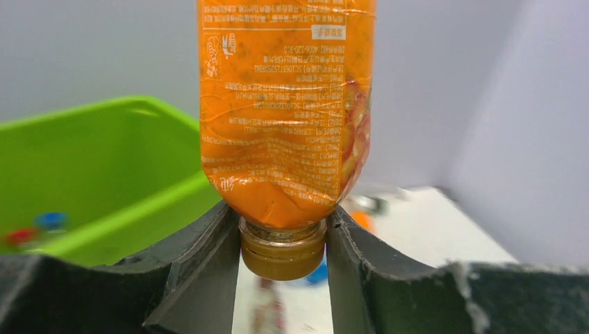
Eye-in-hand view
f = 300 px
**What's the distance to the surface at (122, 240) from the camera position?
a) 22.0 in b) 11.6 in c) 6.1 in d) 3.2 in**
b

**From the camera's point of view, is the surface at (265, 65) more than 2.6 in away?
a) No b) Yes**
b

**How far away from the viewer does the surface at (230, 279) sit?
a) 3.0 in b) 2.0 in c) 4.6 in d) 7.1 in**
c

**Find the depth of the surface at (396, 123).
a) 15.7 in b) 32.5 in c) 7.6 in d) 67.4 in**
b

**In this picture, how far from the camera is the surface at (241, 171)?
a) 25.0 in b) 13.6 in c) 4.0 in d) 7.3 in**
c

